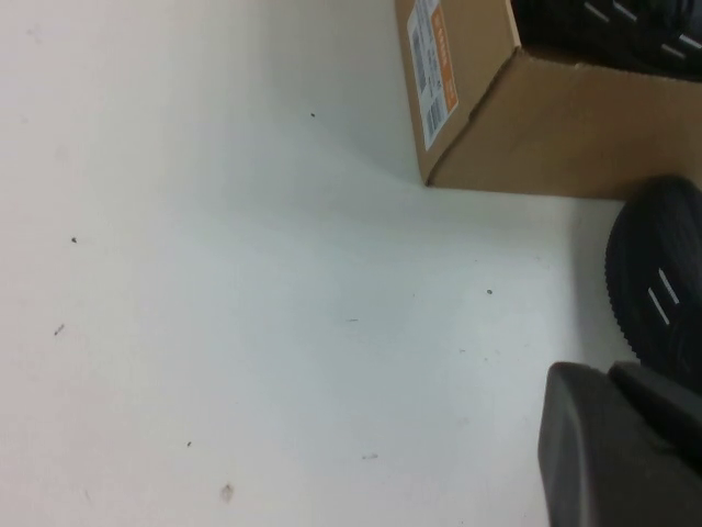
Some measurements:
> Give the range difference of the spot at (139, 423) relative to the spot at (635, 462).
25.2 centimeters.
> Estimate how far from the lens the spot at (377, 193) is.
42.4 centimeters.
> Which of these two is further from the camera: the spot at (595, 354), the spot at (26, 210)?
The spot at (595, 354).
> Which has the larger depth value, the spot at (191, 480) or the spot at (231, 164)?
The spot at (231, 164).
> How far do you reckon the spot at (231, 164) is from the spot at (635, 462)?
35.5 centimeters.
